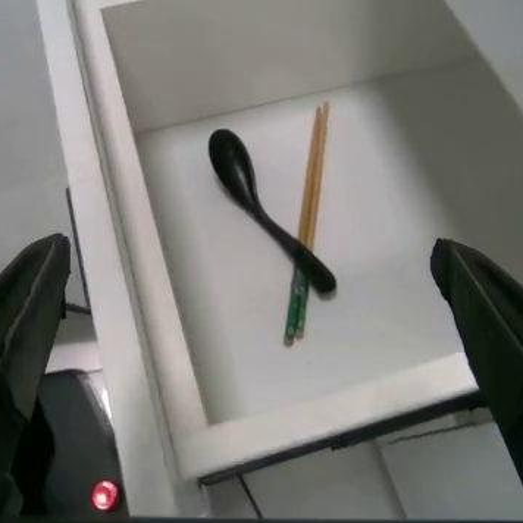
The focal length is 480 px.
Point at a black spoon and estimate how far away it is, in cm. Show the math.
Location: (228, 153)
Edges: (213, 134), (321, 293)
Apparent span = √((321 − 213)² + (293 − 134)²) = 192 px
True span ≈ 16.7 cm
Distance = focal length × true span ÷ apparent span = 480 × 16.7 ÷ 192 = 41.8 cm
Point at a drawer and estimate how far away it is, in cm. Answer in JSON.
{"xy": [218, 360], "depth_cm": 37.1}
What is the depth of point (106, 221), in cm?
25.1
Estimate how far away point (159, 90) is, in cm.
40.4
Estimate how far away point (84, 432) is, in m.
0.470
